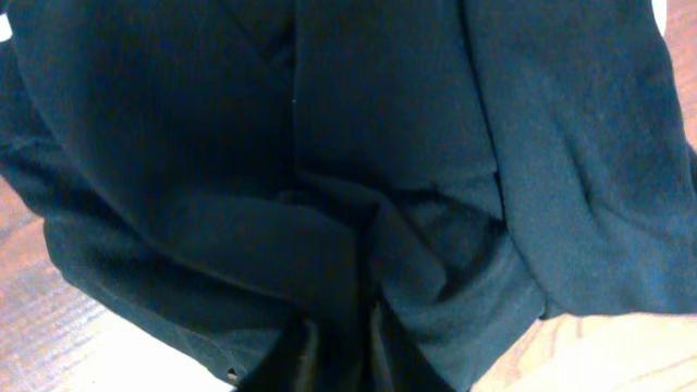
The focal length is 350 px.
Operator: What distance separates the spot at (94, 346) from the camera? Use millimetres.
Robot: It's roughly 157 millimetres from the lens.
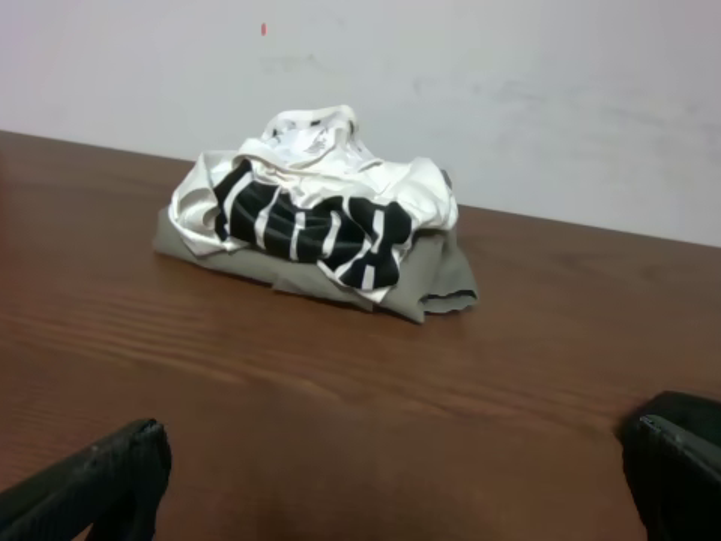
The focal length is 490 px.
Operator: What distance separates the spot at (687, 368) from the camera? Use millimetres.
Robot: It's roughly 378 millimetres from the lens.
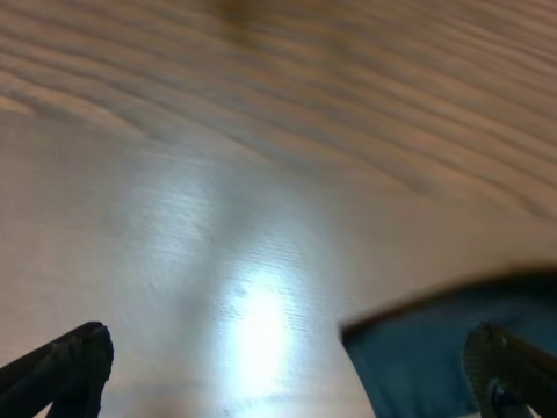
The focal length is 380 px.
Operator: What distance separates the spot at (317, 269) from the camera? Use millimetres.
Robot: It's roughly 257 millimetres from the lens.
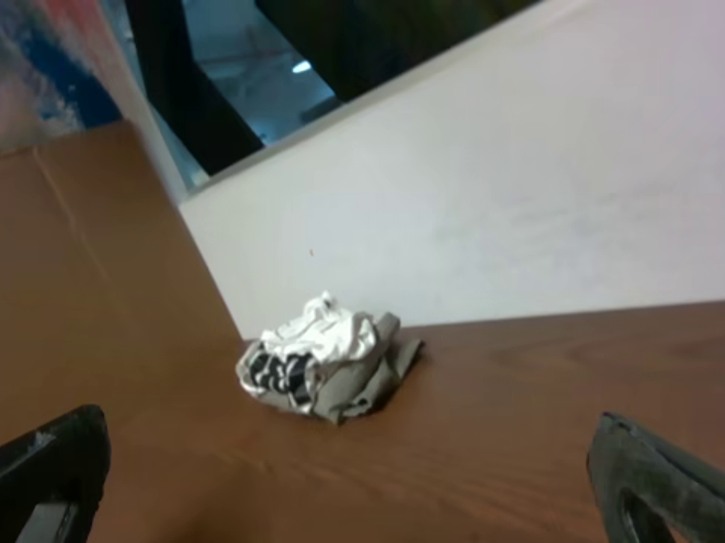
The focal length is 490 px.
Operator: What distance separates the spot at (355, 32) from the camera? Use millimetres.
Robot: It's roughly 753 millimetres from the lens.
